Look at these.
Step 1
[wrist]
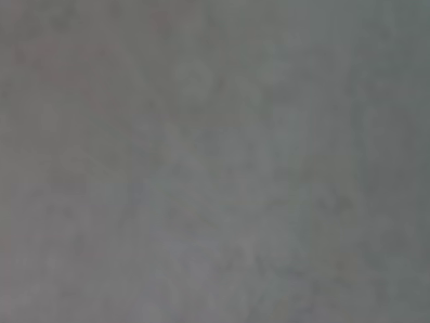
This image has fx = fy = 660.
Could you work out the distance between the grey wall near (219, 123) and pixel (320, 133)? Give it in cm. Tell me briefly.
I'd say 8.4 centimetres.

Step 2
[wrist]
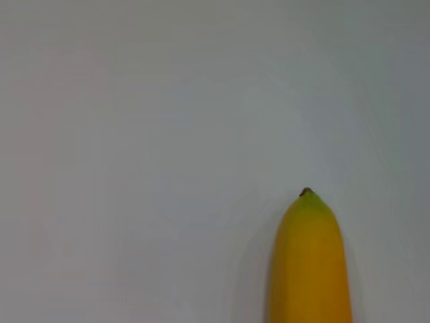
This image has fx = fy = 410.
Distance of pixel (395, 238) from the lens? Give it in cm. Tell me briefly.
It's about 24.3 centimetres away.

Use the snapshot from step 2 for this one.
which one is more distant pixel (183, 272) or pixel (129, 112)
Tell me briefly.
Pixel (129, 112).

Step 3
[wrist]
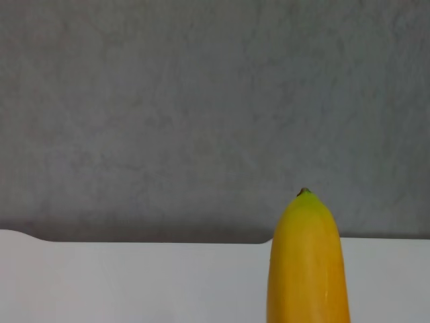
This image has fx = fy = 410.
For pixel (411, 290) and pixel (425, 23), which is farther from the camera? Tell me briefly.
Pixel (411, 290) is deeper.

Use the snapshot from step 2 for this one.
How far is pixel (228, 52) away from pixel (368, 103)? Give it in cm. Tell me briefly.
roughly 12.9 centimetres

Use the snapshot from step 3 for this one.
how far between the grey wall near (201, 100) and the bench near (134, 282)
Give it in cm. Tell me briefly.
Somewhere around 23.6 centimetres.

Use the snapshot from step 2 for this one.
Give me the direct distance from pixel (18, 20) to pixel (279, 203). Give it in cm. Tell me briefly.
About 30.9 centimetres, straight-line.

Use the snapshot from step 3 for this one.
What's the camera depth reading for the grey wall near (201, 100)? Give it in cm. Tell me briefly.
The grey wall near (201, 100) sits about 52.1 centimetres away.

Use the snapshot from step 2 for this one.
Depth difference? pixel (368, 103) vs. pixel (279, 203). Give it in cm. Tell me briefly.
Close to 7.4 centimetres.

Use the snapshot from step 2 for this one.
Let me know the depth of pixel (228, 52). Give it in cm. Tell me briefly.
Estimated at 37.1 centimetres.

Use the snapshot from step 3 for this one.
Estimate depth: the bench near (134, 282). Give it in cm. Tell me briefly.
The camera is 48.1 centimetres from the bench near (134, 282).

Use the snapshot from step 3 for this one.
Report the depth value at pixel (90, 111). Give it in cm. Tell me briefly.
The camera is 49.1 centimetres from pixel (90, 111).

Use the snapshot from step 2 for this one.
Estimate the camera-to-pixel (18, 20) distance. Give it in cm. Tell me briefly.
The depth is 39.3 centimetres.

